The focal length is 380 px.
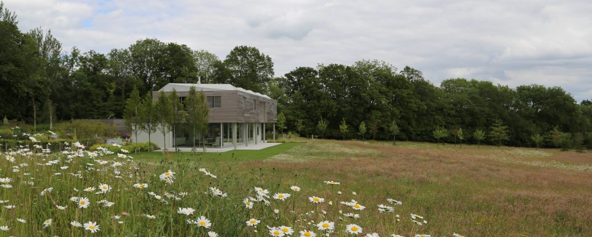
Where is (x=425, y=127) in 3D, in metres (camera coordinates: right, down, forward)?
(23.22, 1.54, 68.12)

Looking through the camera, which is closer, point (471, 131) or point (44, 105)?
point (44, 105)

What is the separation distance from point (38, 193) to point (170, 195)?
6.05 feet

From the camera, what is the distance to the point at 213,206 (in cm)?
434

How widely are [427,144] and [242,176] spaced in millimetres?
57922

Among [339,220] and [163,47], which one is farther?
[163,47]

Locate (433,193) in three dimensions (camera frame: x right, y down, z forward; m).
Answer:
(4.42, 2.41, 12.22)

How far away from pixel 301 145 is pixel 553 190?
2564 centimetres

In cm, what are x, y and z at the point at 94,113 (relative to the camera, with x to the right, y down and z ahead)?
(-3137, -77, 5916)

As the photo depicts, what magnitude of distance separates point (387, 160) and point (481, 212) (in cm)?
1432

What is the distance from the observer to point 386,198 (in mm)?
10766

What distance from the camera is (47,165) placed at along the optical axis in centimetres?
538

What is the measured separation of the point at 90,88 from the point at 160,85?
1021 cm

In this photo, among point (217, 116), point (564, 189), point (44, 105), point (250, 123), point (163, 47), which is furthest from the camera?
point (163, 47)

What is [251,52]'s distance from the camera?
67500 millimetres

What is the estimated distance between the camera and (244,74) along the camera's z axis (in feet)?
219

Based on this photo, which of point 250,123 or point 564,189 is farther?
point 250,123

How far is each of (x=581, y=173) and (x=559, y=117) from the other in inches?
2244

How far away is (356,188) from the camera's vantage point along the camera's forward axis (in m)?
12.7

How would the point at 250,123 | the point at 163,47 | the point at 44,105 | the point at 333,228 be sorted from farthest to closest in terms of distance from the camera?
the point at 163,47, the point at 44,105, the point at 250,123, the point at 333,228

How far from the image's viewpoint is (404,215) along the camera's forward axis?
8.14 metres

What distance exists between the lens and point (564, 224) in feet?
29.2

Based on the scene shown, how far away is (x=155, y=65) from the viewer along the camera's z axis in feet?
206
